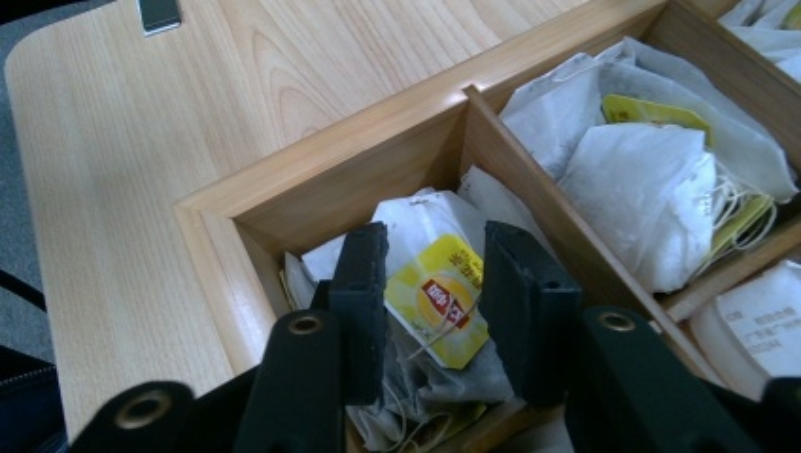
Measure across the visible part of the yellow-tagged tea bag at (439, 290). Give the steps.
Real size ~ 2.7 cm
Edges: (412, 261), (486, 340)
Apparent size = sqrt((486 - 412)**2 + (340 - 261)**2) = 108 px
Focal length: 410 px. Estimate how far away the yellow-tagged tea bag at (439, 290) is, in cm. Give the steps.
Depth = focal length * real size / apparent size = 410 * 2.7 / 108 = 10.2 cm
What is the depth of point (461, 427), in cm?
9.7
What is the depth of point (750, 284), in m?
0.098
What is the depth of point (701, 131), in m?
0.100
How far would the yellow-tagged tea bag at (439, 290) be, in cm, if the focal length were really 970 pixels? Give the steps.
Depth = focal length * real size / apparent size = 970 * 2.7 / 108 = 24.2 cm
